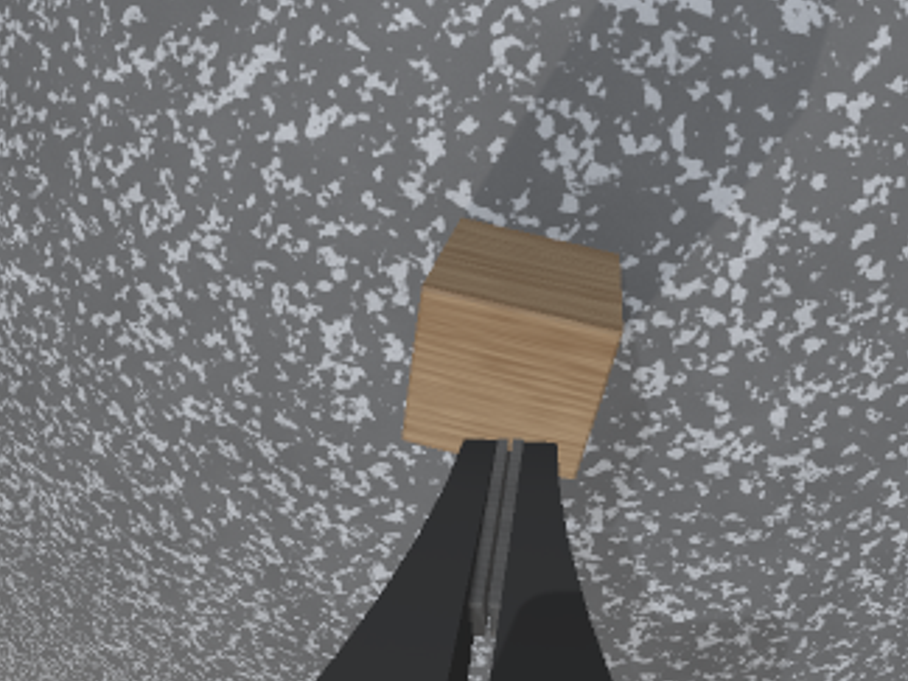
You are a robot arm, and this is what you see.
The cube is located 2.4 centimeters from the end effector's fingertips.
The approach depth from the fingertips to the point at (x=654, y=671) is about 6.7 centimeters.
Compared with the jaws, the point at (x=654, y=671) is off to the right.
In the tool frame, the up-or-down offset from the tool line to the point at (x=654, y=671) is 17.4 centimeters down.
